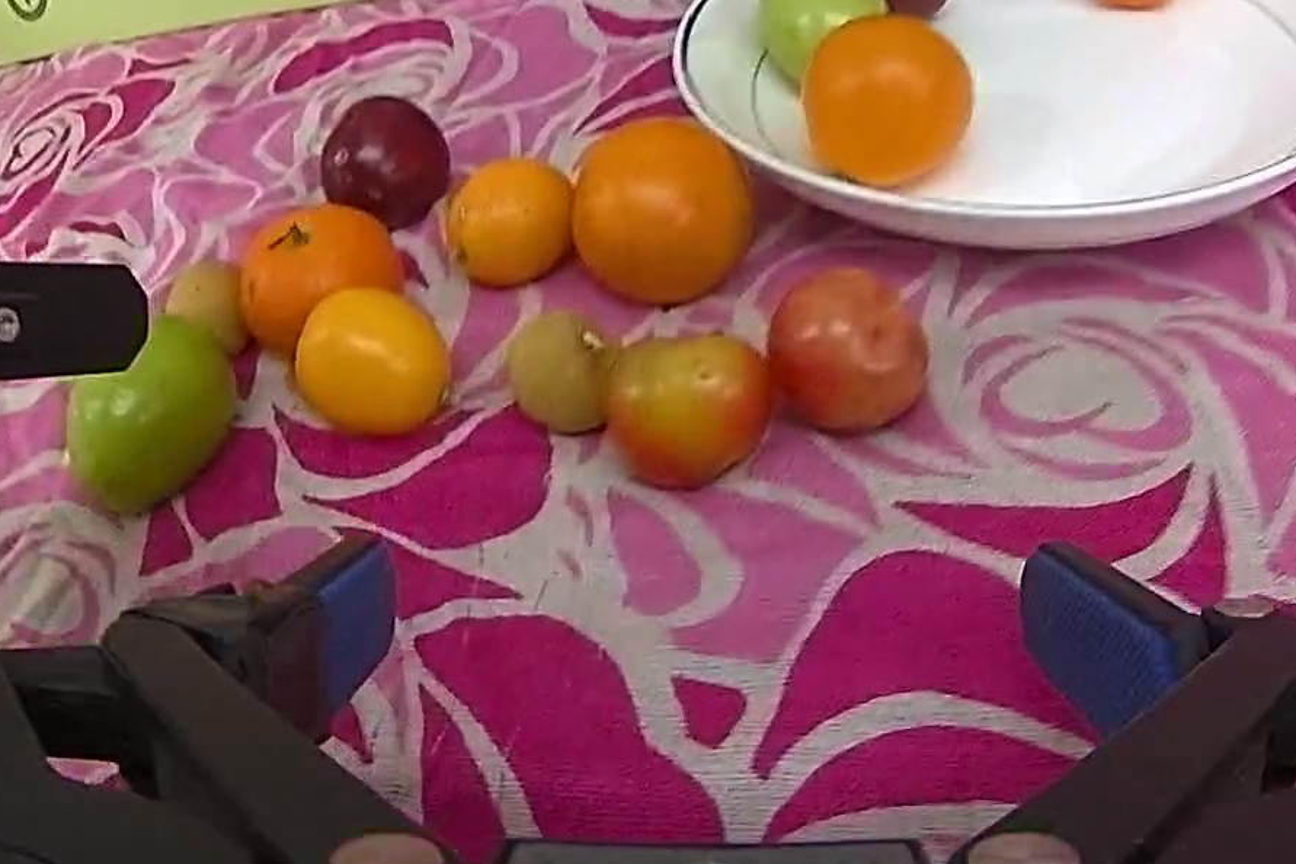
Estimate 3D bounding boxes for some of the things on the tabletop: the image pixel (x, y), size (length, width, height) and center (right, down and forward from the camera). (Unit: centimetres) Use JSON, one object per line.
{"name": "red tomato", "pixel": [682, 412], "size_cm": [3.1, 1.9, 2.0], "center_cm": [0.8, -0.3, 20.5]}
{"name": "red tomato", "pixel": [848, 355], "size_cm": [2.9, 2.3, 2.2], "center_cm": [3.8, -1.3, 20.4]}

